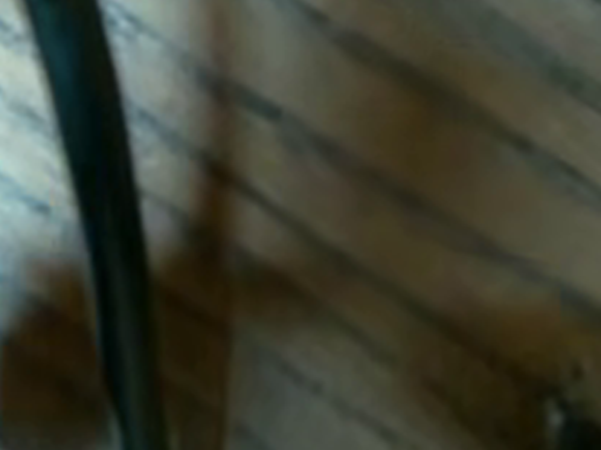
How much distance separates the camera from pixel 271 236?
0.319 feet

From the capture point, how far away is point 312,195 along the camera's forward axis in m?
0.10

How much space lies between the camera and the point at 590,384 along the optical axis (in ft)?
0.33

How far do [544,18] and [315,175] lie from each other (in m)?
0.03

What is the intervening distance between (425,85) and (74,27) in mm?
35

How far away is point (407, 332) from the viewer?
10.0 centimetres

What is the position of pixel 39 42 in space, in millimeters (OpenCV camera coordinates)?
(-26, -18, 91)

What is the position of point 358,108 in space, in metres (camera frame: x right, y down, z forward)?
(0.006, -0.012, 0.093)

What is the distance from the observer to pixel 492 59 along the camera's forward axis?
91 mm

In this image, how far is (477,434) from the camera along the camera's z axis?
10.3cm

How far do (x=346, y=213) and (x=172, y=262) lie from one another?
1.9 cm

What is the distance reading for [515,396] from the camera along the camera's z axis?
102 mm

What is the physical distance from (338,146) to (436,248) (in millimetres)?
15

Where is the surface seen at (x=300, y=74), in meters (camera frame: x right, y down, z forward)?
(0.000, -0.015, 0.092)

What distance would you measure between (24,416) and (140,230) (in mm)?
26

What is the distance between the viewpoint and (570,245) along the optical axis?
0.10m

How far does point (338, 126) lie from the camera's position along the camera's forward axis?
93 mm
